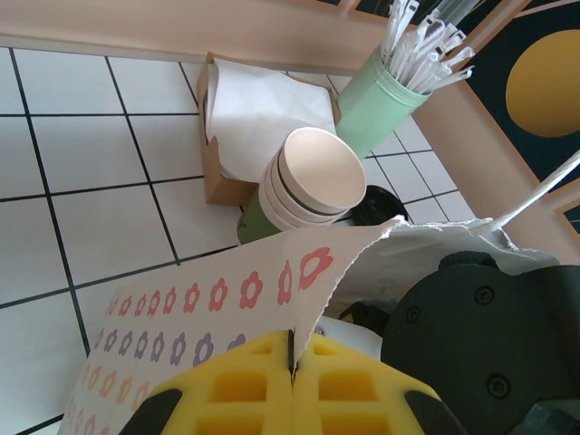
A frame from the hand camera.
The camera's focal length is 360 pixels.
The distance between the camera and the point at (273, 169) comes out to 0.325 m.
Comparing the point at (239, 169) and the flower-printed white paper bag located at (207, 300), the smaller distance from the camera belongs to the flower-printed white paper bag located at (207, 300).
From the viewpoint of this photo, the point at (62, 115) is 0.398 m away.
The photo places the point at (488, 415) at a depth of 0.097 m.
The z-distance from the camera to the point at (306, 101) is 0.546 m.
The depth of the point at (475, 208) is 0.766 m.
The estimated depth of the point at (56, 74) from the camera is 0.419 m.
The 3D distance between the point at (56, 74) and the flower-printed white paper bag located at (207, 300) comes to 0.416 m.
